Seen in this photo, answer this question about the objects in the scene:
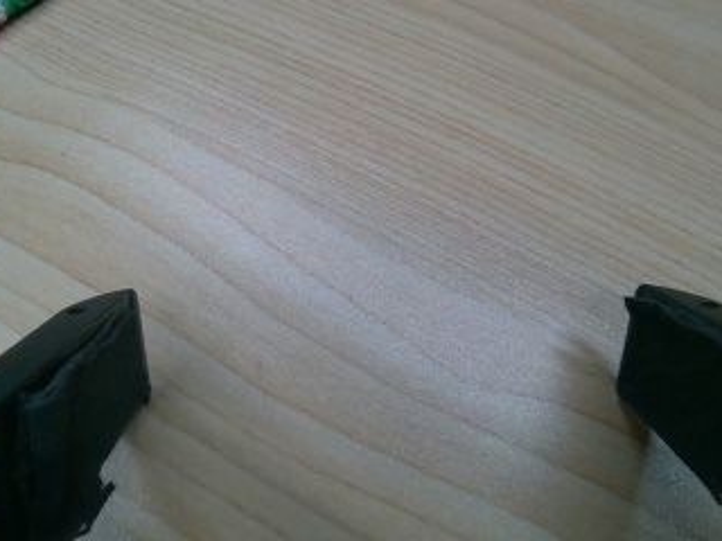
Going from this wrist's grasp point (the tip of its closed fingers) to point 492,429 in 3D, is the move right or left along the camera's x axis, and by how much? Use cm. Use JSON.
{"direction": "right", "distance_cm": 2.2}

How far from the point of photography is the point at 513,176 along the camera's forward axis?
122 millimetres

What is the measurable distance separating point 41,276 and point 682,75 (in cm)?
17.4

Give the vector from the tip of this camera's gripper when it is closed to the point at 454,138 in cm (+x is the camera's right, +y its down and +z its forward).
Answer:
(2.0, -4.2, 1.4)

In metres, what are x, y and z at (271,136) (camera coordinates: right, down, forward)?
(-0.023, -0.034, 0.124)

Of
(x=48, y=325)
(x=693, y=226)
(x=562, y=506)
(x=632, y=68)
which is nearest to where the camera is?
(x=48, y=325)

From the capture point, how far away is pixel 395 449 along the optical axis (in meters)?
0.093

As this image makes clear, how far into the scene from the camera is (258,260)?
0.357 feet

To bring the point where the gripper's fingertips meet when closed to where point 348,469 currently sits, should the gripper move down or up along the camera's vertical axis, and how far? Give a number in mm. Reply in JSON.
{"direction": "down", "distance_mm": 29}

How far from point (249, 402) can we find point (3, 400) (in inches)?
1.90

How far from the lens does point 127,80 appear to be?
131 mm

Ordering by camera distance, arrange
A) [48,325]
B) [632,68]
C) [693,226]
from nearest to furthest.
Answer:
1. [48,325]
2. [693,226]
3. [632,68]

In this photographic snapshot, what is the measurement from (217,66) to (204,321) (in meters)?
0.076

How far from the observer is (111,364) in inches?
2.79

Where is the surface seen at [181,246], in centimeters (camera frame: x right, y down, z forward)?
(-4.1, -0.5, 10.9)

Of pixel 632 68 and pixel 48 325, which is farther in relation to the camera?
pixel 632 68

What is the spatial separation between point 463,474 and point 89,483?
0.206 ft

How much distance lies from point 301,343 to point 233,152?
0.175 feet

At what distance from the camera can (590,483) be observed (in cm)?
9.2

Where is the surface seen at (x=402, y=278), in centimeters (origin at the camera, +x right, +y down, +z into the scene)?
(0.9, 0.2, 10.9)

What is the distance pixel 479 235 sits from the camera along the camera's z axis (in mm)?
114

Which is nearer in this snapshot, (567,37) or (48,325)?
(48,325)

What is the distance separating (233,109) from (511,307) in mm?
86

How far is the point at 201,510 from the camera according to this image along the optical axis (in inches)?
3.39

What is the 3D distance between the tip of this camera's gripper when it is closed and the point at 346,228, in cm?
2.0

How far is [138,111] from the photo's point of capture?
126 millimetres
